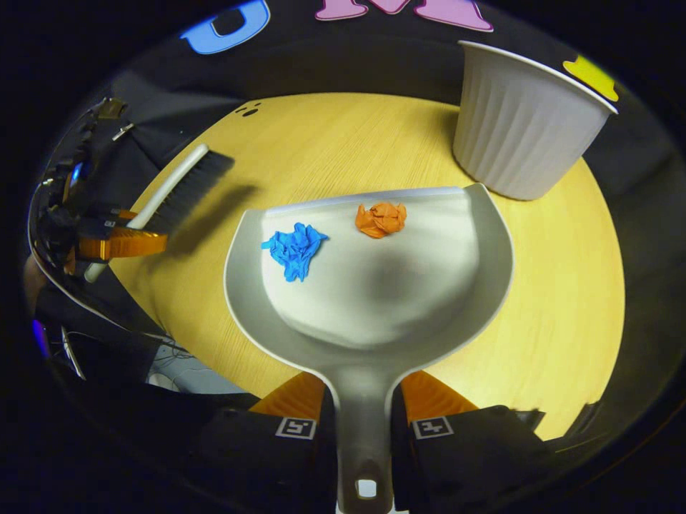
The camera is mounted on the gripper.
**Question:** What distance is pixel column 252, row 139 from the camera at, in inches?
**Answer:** 14.1

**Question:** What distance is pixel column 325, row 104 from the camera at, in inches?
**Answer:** 15.1

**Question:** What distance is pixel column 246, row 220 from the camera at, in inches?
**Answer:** 6.7

